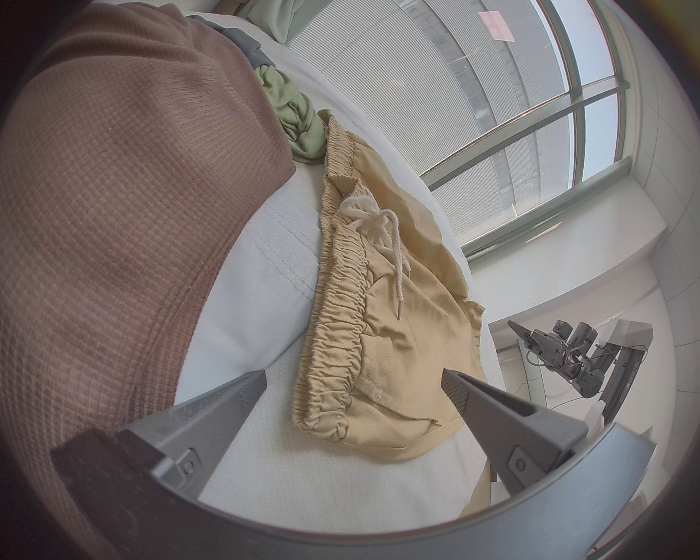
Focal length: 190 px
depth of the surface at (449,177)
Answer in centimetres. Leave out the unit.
120.7
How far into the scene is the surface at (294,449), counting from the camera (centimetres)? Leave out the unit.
6.8
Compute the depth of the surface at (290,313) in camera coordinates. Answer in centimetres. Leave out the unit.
9.6
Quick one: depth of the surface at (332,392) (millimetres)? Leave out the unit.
83
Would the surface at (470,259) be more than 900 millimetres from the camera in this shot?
Yes
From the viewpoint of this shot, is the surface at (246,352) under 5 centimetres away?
No
